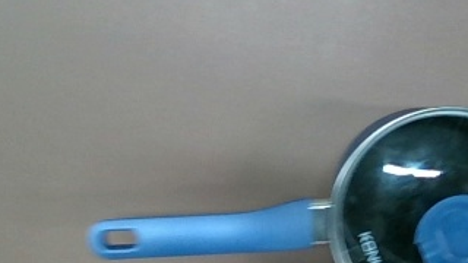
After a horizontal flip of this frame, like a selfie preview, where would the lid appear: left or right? Left
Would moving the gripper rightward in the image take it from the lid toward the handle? No
